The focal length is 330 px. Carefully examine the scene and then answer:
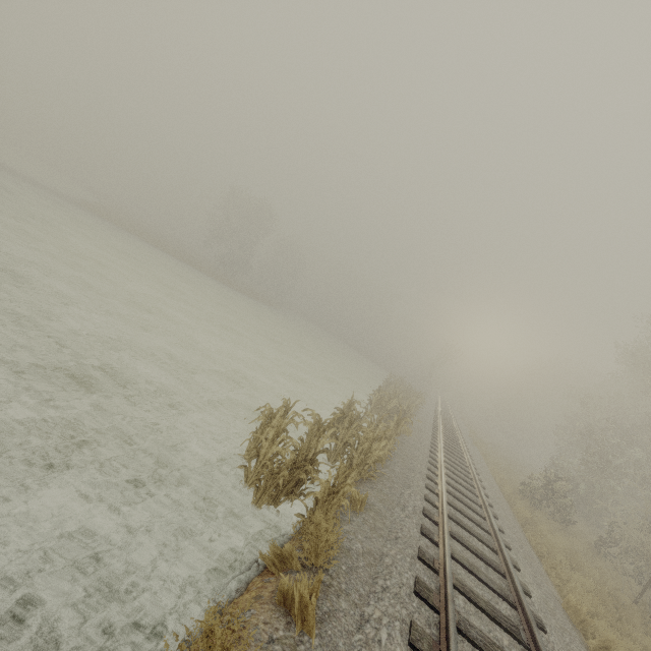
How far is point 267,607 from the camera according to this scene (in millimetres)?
3658

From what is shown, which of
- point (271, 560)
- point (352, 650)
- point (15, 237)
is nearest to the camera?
point (352, 650)

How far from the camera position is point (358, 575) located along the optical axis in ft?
15.6

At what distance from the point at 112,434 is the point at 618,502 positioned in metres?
28.7

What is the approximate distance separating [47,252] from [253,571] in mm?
14753

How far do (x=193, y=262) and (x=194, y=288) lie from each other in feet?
42.9

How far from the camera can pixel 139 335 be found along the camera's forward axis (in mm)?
10734

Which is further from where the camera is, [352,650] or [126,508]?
[126,508]

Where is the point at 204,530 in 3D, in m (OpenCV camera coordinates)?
(-1.86, 3.16, 5.02)

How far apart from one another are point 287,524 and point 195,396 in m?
4.40

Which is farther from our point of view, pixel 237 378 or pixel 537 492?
pixel 537 492

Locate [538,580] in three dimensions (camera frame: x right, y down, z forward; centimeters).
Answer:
(539, 644, 823)

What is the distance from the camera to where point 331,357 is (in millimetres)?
32938

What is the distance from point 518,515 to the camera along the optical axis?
42.3ft

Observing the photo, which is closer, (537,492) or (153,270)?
(537,492)

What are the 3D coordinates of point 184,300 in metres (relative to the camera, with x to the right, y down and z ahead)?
(-8.55, -1.51, 19.77)

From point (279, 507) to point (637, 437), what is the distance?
2565 centimetres

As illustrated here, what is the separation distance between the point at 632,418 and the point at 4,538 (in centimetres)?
3341

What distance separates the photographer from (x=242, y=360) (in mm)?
14773

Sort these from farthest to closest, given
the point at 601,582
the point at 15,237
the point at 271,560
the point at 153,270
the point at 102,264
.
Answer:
the point at 153,270 > the point at 102,264 > the point at 15,237 > the point at 601,582 > the point at 271,560

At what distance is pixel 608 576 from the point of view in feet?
42.0
